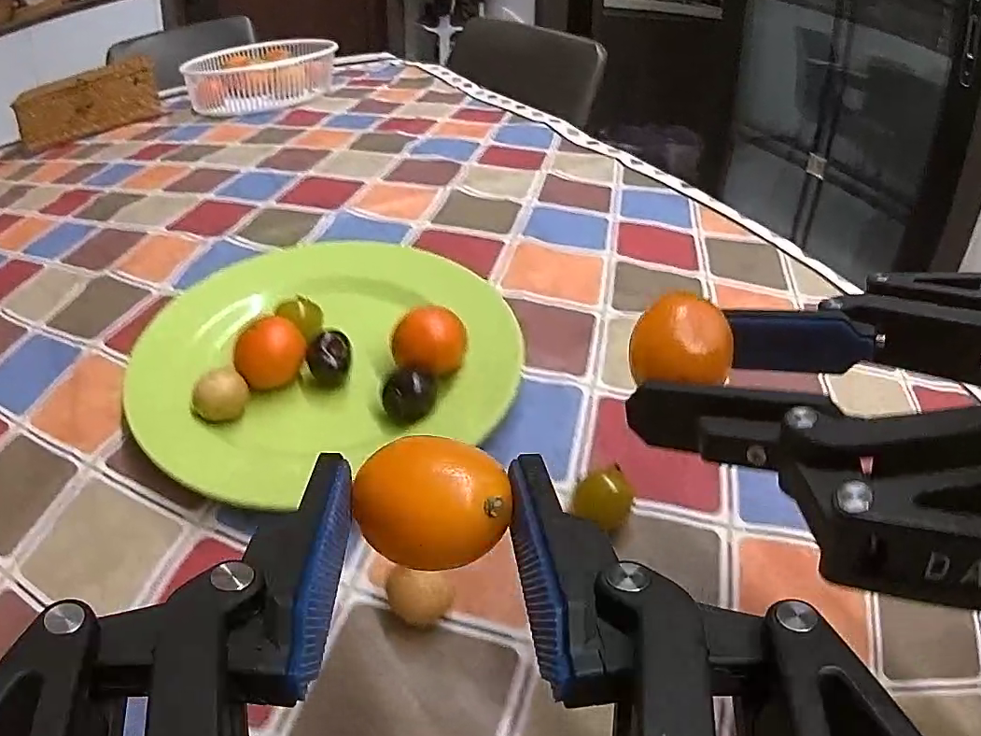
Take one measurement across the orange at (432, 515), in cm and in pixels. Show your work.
Physical span ≈ 2.8 cm
Endpoints: (432, 436), (432, 573)
Span in pixels = 573 − 436 = 137 px
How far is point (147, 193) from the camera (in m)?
0.554
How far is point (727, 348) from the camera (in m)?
0.141
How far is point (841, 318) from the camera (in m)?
0.128
